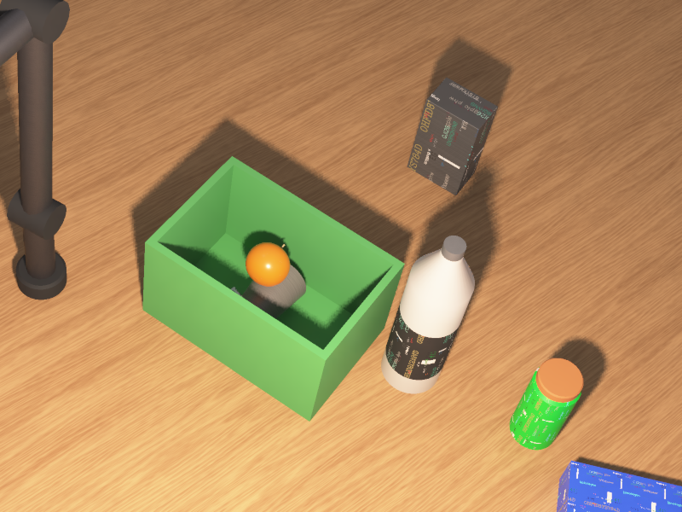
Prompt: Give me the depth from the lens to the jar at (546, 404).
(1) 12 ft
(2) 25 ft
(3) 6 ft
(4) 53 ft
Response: (3)

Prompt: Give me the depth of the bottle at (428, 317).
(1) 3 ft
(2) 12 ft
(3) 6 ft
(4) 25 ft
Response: (3)

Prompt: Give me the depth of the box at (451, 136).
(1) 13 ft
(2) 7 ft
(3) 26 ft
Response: (2)

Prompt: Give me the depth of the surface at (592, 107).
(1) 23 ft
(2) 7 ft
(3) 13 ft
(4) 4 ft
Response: (2)

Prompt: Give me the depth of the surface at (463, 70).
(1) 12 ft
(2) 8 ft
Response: (2)

